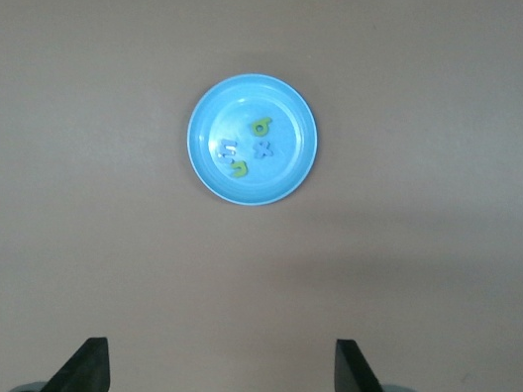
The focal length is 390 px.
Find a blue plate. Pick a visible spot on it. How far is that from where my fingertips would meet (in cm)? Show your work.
Where the fingertips would meet: at (221, 361), depth ≈ 16.4 cm
Blue plate: at (253, 133), depth ≈ 60.6 cm
Forward = object depth − fingertip depth = 60.6 − 16.4 = 44.2 cm
Right of the fingertips ≈ 2.2 cm
Down from the fingertips ≈ -19.3 cm
Distance = √(forward² + right² + down²) = √(44.2² + 2.2² + (-19.3)²) = 48.3 cm
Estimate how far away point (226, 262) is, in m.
0.637
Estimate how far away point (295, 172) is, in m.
0.604
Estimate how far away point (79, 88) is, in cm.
60.8
